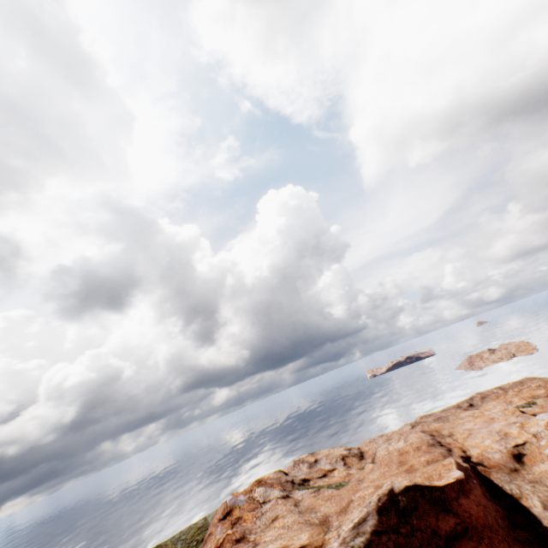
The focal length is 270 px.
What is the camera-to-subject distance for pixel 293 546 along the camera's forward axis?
46.5 feet

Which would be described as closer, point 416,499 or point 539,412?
point 416,499

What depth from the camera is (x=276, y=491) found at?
23.4m

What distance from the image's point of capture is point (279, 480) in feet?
97.2

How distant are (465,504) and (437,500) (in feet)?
7.11

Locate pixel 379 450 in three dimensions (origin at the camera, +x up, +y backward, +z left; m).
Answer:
(-25.05, -38.81, -14.98)

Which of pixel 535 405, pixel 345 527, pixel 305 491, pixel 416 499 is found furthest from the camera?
pixel 535 405

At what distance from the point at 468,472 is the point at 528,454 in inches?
485

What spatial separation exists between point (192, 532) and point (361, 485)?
16325 mm

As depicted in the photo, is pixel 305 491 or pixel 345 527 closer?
pixel 345 527

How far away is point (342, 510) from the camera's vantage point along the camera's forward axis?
19.8 meters

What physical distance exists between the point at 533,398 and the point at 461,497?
4505cm

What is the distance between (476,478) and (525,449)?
10.5 meters

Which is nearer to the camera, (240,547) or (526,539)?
(240,547)

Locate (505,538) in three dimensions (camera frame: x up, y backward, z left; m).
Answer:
(-15.21, -15.78, -13.34)

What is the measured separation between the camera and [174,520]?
73438mm

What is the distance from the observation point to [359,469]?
117 feet

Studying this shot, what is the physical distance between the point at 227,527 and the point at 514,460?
29.1m

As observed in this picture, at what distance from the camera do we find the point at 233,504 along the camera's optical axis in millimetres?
23453

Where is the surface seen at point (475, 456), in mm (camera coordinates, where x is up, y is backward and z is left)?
(-19974, -29938, -22032)

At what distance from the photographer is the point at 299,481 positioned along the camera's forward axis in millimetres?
31031

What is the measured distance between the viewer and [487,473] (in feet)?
85.7

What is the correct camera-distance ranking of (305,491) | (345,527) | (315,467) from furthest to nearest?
(315,467) → (305,491) → (345,527)
